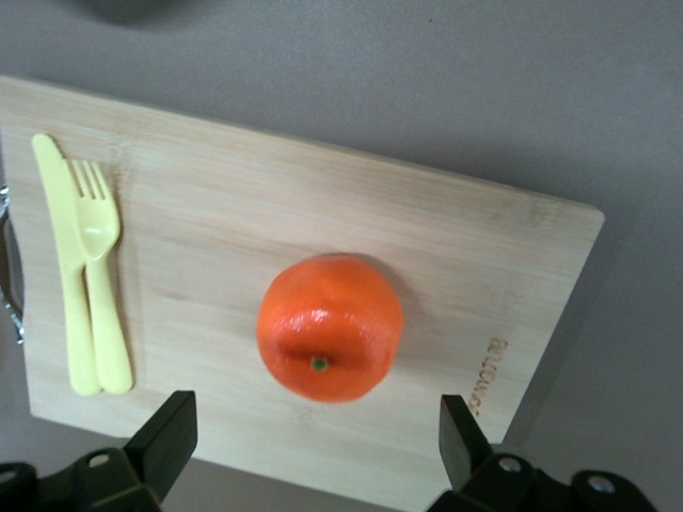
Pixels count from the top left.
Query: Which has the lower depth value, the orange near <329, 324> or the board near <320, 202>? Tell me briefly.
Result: Closer: the orange
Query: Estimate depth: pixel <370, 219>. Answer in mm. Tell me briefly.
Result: Looks like 225 millimeters.
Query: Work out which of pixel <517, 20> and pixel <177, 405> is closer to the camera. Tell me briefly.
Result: Pixel <177, 405> is the nearer one.
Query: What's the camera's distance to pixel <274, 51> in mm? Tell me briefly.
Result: It's roughly 210 millimeters from the lens.
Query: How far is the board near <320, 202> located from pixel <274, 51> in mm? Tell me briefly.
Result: Roughly 80 millimeters in a straight line.
